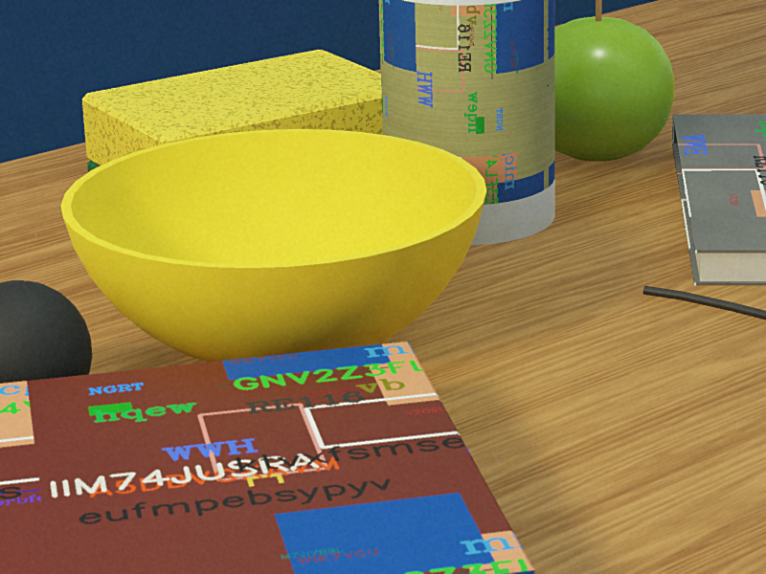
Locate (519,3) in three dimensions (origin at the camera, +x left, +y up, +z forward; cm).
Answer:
(-4.7, 9.8, 75.4)

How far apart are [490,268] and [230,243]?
0.091 m

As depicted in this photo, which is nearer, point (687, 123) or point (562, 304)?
point (562, 304)

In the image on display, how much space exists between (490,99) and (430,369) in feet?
0.411

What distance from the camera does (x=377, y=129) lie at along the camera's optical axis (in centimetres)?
84.9

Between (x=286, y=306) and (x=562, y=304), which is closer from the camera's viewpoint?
(x=286, y=306)

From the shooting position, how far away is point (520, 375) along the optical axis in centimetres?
67.3

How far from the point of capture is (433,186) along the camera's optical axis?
72.5 cm

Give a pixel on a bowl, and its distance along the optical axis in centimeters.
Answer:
[270, 223], 74.8 centimeters

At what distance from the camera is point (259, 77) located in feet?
2.856

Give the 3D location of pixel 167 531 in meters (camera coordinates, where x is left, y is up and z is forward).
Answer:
(0.052, -0.059, 0.530)

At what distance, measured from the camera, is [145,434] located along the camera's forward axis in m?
0.581

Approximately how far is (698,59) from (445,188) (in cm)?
31.4

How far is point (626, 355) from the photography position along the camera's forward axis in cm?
68.5

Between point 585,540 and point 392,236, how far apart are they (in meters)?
0.188

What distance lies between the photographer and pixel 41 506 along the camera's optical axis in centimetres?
54.4

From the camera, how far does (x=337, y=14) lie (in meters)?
1.251

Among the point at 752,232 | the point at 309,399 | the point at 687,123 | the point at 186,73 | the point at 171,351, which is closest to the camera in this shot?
the point at 309,399
